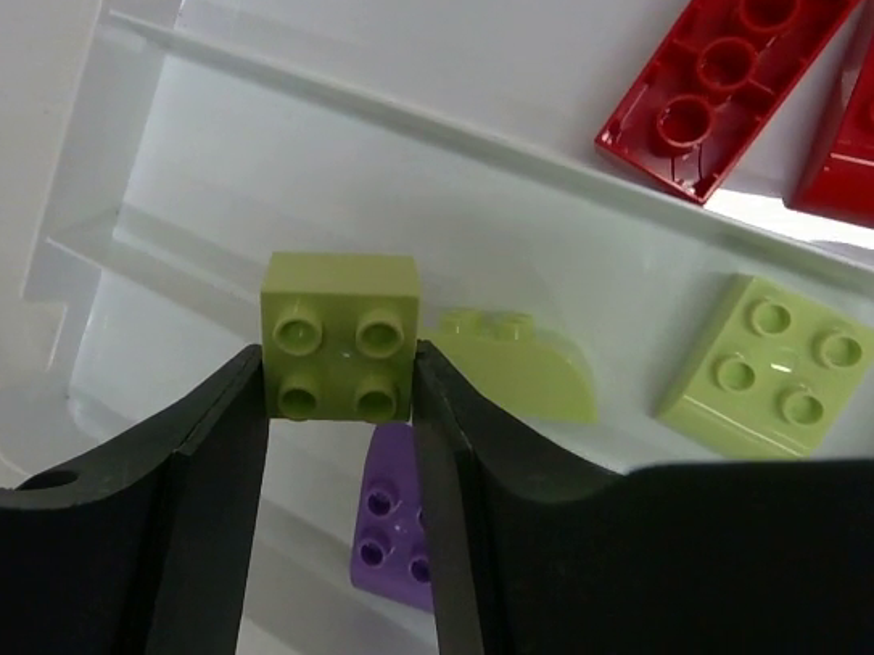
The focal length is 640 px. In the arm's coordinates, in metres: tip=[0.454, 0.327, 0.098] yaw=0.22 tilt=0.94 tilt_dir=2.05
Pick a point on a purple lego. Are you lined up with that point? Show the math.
Purple lego: pixel (388, 546)
Spot straight below the gripper: (339, 355)
Error right in the image ≈ -0.003 m
Error up in the image ≈ -0.062 m
Image right, in the arm's axes = (cos(yaw), sin(yaw)) = (cos(0.22), sin(0.22)) = (0.976, 0.218)
Image up, in the arm's axes = (-sin(yaw), cos(yaw)) = (-0.218, 0.976)
Move = error right * image right + error up * image up = -0.003 * (0.976, 0.218) + (-0.062) * (-0.218, 0.976) = (0.011, -0.061) m
Target = tip + move = (0.454, 0.327) + (0.011, -0.061) = (0.465, 0.266) m
Distance to move = sqrt(0.011^2 + (-0.061)^2) = 0.062 m
Lined up (within 0.02 m)? 0.062 >= 0.02, so no
